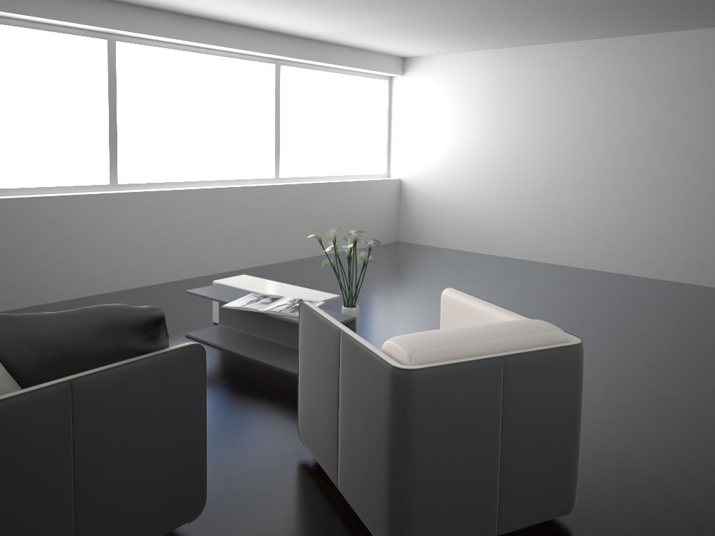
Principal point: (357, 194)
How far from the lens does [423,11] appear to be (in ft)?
17.7

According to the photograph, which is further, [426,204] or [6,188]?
[426,204]

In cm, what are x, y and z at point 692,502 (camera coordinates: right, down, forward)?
(126, 116, 232)

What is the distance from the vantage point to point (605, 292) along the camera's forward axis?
18.6ft

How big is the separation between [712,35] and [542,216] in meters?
2.50

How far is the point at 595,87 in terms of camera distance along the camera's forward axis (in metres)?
6.63

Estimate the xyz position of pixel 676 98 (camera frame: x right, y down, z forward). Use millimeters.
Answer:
(3177, -957, 6115)

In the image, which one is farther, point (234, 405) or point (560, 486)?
point (234, 405)

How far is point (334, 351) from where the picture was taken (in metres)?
2.26

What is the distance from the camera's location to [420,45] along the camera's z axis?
283 inches

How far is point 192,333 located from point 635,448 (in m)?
2.79

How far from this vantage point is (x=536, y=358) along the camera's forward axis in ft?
6.64

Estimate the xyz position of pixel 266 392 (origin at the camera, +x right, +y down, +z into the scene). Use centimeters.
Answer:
(-49, 106, 327)

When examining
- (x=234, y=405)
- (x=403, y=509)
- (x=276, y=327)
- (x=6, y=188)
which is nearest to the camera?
(x=403, y=509)

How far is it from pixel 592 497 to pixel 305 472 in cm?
111

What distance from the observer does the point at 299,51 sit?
6.86 metres

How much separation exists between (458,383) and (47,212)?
413 cm

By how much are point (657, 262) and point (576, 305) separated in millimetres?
1667

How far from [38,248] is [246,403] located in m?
2.71

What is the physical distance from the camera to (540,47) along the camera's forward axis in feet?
23.0

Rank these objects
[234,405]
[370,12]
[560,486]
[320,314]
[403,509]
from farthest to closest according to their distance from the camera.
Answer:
[370,12] > [234,405] > [320,314] > [560,486] > [403,509]

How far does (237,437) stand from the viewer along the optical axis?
276 centimetres
